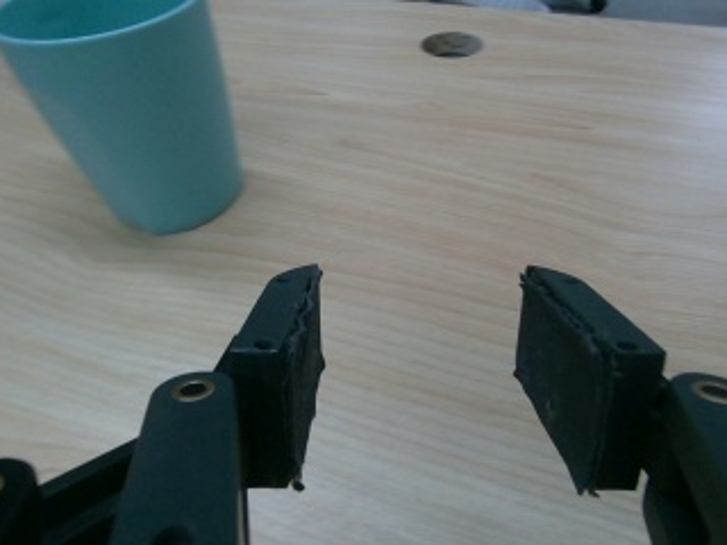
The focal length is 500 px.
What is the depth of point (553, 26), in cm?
40.7
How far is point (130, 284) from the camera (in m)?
0.231
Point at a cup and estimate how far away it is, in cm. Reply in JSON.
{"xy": [112, 62], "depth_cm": 18.3}
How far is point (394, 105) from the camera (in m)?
0.332
